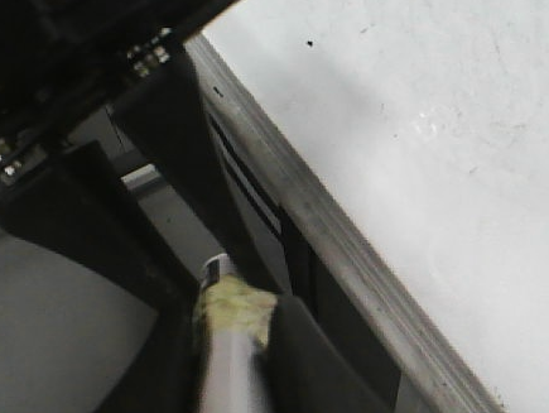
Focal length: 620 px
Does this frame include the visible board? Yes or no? Yes.
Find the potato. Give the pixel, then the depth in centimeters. No potato in view.
